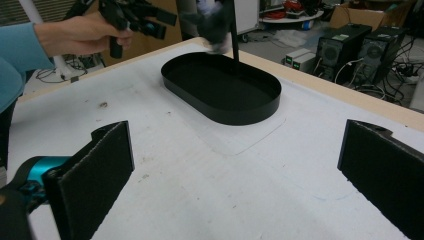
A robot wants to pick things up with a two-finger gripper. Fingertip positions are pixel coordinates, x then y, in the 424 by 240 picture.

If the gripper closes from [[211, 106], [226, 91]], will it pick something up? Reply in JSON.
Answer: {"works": false, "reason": "misses"}

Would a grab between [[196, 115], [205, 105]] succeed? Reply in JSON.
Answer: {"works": true}

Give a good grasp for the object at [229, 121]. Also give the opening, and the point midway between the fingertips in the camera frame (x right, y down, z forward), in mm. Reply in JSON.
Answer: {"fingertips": [[191, 119], [208, 101]], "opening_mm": 57, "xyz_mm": [-21, -17, 394]}

